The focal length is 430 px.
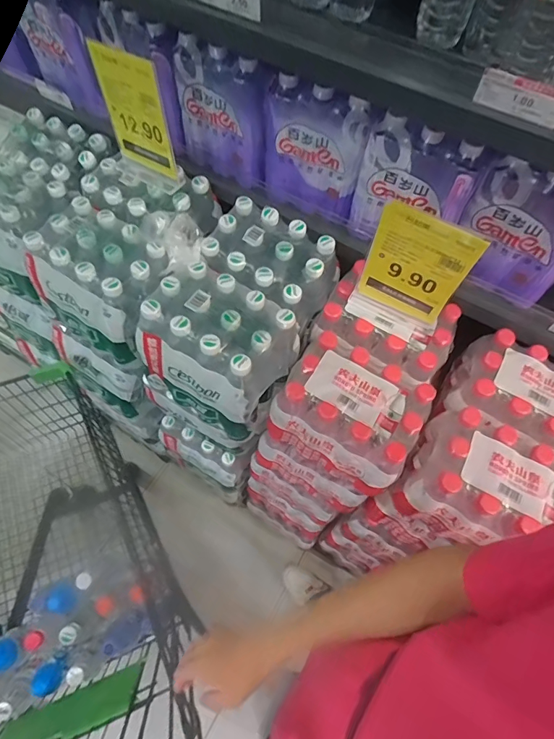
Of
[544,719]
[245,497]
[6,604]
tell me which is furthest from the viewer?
[245,497]

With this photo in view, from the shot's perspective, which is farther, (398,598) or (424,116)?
(424,116)

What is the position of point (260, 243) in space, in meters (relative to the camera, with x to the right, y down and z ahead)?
(-0.031, -0.232, 0.785)

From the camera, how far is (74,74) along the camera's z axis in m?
0.855

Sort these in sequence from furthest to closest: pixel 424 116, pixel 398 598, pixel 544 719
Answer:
pixel 424 116 → pixel 398 598 → pixel 544 719

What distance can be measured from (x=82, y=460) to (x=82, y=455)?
15mm

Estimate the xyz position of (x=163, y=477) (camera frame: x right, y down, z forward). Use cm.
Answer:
(-39.7, 38.0, 150.0)

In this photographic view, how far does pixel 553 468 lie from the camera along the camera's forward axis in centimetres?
64.8

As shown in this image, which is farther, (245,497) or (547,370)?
(245,497)

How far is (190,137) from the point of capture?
0.822 metres

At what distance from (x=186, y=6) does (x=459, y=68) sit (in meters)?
0.410

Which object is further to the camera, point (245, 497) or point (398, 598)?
point (245, 497)

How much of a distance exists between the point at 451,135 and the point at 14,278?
863 mm

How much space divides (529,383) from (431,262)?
273 millimetres

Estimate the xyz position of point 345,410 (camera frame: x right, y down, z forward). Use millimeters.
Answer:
(108, 65, 678)

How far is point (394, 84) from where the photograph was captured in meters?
0.544

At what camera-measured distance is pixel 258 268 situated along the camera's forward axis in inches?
29.70

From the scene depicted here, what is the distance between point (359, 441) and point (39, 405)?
772 mm

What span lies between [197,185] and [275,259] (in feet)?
0.773

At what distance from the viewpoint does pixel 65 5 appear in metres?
0.760

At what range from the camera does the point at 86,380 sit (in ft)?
3.459

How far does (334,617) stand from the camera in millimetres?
506

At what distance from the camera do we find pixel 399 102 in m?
0.575
